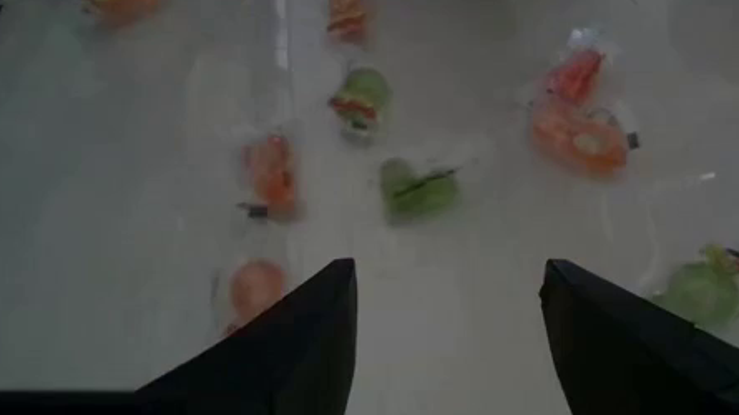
How much larger is the depth of pixel <138, 284> than that of pixel <621, 314> in centimeters? Round it. Format: JSON
Answer: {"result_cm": 17}
If you stretched a string from pixel <53, 151> straight to pixel <293, 37>, how long would it be in centimeters? Round it. Format: JSON
Answer: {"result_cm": 16}
What depth does the camera see pixel <53, 151> at in centimeters? Round it. Format: JSON
Answer: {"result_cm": 31}
Not the pixel distance, the real one: how far is pixel <621, 314> from pixel <138, 284> in centimeters? Round it. Format: JSON
Answer: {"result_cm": 22}
